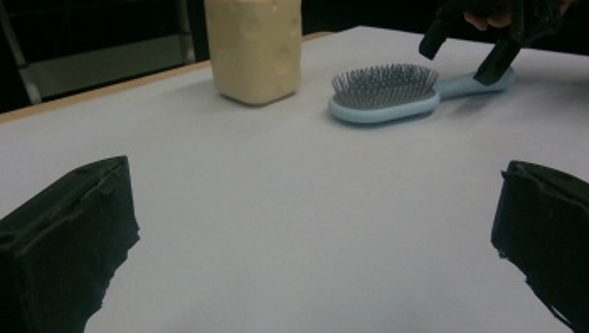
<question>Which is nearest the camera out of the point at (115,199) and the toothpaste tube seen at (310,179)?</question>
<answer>Not in frame</answer>
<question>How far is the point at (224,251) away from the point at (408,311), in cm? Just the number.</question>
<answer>10.4</answer>
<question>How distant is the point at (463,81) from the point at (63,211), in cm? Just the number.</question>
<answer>42.1</answer>
